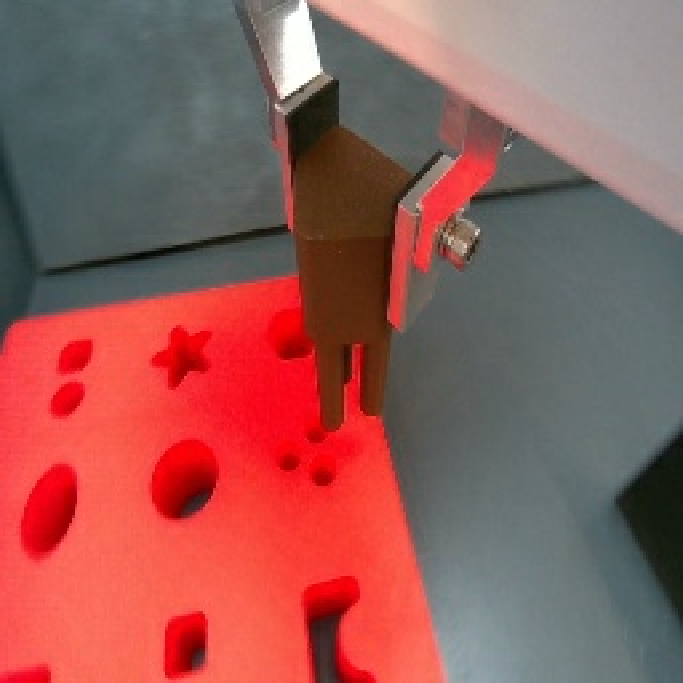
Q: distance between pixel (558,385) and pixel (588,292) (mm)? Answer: Straight line: 95 millimeters.
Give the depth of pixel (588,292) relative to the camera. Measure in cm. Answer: Pixel (588,292) sits about 37.3 centimeters away.
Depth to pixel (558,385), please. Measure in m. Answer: Looks like 0.322 meters.
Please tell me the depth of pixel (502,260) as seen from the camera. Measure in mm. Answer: 391 millimeters.
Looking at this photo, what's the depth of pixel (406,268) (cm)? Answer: It's roughly 12.3 centimeters from the lens.
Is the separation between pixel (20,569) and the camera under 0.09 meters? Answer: nope
